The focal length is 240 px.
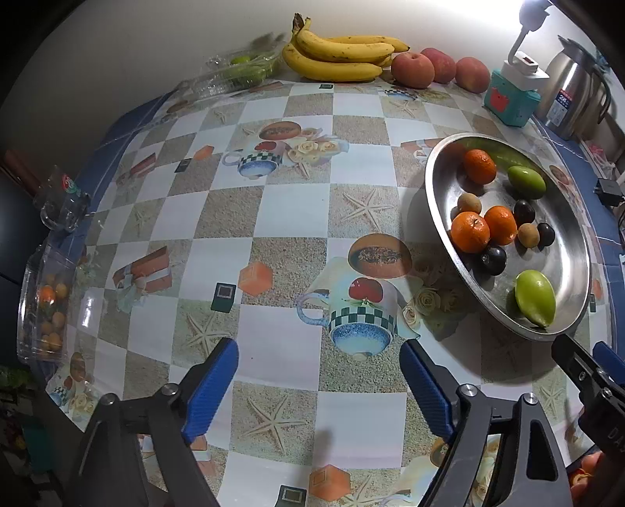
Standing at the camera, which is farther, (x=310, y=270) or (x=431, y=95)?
(x=431, y=95)

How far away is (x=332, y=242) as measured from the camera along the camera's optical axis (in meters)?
0.203

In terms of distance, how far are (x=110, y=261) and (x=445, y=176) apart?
0.406 meters

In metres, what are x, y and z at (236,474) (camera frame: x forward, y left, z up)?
(0.139, 0.066, -0.166)

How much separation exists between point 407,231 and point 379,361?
114 millimetres

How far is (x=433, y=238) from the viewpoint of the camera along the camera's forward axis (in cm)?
19.6

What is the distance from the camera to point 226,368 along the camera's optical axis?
92 mm

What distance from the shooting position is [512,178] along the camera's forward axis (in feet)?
0.638

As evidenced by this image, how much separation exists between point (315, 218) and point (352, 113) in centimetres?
17.8

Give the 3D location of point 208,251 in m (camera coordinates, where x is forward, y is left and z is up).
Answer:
(0.212, 0.102, 0.022)

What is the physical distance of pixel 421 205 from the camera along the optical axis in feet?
0.684

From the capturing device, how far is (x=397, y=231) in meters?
0.201

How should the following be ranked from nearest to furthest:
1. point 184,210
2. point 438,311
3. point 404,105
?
point 438,311 < point 184,210 < point 404,105

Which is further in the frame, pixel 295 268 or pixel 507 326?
pixel 295 268

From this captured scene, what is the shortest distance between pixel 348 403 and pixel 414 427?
0.057 m

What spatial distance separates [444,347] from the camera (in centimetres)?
16.4

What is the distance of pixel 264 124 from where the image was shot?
0.889 ft
